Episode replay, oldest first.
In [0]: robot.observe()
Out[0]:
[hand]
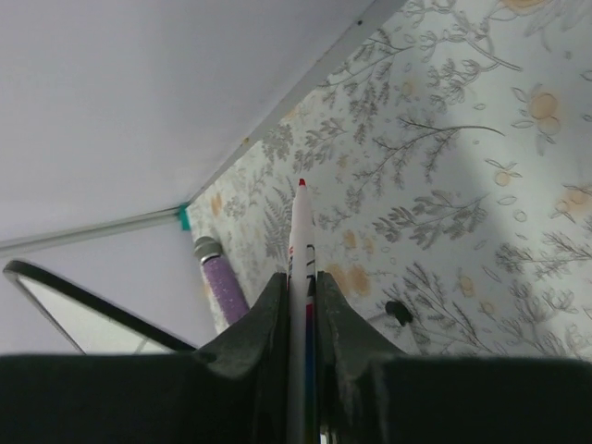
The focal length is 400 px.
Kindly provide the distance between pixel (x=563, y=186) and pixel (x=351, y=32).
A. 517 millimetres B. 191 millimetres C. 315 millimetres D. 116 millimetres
B
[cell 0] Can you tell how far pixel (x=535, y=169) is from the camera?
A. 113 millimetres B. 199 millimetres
B
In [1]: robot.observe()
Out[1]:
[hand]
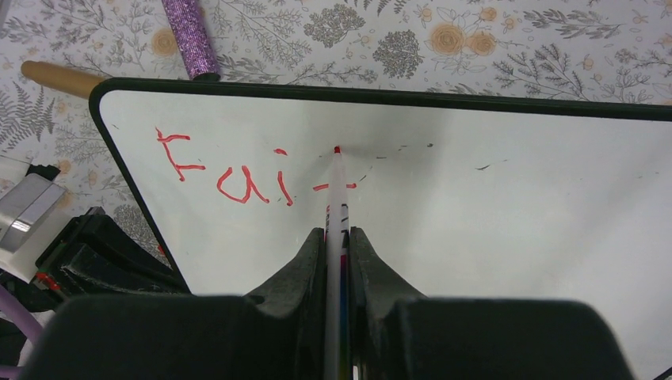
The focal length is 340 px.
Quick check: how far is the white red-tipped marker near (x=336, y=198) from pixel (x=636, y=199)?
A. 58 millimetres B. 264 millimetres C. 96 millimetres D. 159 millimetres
D
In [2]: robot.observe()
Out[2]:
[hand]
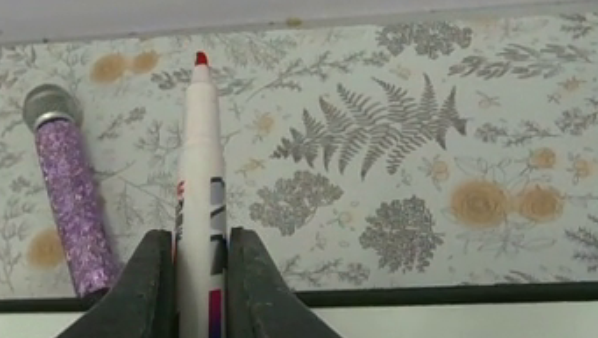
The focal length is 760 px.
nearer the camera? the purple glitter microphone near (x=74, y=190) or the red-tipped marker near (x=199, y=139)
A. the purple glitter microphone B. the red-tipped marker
B
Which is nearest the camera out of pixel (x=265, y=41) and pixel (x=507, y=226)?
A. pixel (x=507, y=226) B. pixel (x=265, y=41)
A
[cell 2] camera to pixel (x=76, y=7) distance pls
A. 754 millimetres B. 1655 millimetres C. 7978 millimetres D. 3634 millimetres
A
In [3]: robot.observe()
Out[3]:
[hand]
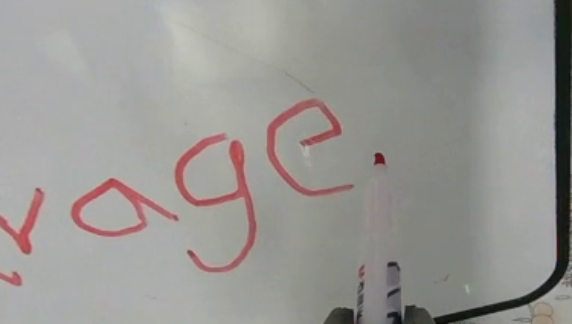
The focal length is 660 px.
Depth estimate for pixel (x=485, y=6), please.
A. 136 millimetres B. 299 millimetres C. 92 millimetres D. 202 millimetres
D
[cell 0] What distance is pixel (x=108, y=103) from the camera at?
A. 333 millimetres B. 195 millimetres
A
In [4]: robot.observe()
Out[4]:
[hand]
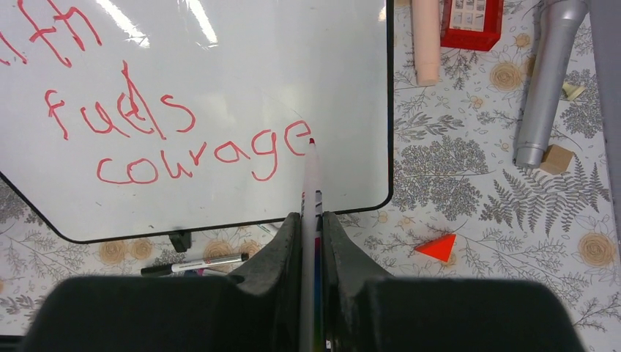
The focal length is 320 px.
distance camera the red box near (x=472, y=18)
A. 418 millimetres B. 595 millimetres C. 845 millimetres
A
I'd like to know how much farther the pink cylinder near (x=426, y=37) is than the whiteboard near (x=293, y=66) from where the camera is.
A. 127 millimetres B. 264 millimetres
A
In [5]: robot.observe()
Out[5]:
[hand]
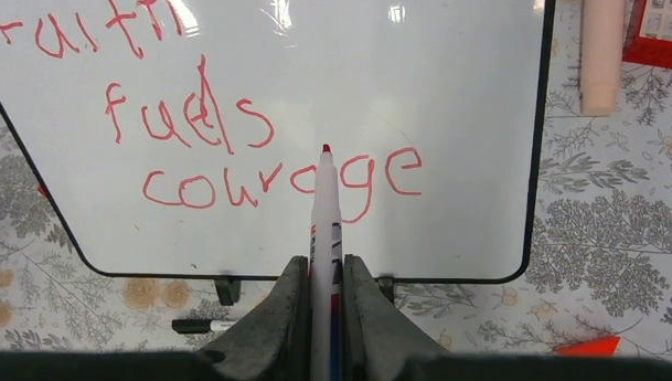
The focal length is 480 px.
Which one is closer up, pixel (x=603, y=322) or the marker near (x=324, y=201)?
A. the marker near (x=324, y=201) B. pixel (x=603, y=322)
A
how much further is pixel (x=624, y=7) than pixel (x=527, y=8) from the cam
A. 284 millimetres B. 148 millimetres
B
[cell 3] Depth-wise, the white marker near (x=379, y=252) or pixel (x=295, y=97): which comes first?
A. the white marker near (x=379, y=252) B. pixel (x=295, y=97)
A
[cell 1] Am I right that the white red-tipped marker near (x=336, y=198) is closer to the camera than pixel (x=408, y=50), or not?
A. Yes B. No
A
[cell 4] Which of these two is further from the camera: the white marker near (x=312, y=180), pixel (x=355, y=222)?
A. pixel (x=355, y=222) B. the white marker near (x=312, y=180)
A
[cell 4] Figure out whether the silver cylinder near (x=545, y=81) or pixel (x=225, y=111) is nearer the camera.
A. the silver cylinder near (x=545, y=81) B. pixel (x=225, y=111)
B
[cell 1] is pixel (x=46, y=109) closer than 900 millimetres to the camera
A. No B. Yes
B
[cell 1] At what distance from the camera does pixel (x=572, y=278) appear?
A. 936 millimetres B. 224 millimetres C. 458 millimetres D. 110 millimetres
B
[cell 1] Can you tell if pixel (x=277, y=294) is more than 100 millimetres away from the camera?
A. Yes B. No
B
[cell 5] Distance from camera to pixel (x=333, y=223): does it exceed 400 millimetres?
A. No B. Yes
A
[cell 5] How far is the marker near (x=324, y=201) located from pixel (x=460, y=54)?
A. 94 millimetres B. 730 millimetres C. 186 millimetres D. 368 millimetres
C
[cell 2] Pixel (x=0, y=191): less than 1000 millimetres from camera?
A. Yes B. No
A
